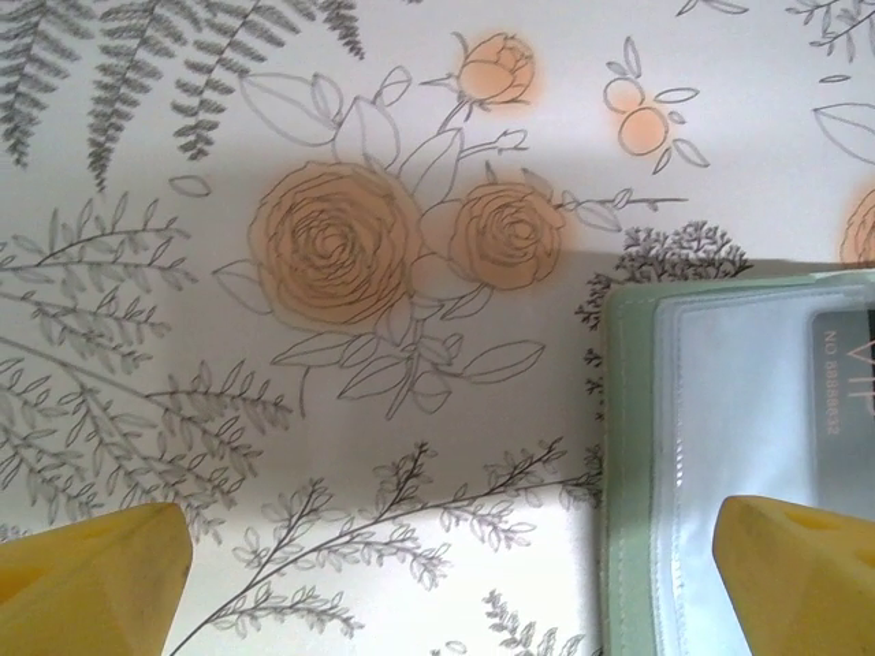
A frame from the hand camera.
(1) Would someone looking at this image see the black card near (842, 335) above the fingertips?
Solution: Yes
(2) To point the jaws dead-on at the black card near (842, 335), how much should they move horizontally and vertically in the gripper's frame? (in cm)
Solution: Right 9.4 cm and up 1.5 cm
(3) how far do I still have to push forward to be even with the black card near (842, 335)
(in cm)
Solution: About 4.4 cm
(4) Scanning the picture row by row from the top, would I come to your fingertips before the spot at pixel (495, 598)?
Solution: Yes
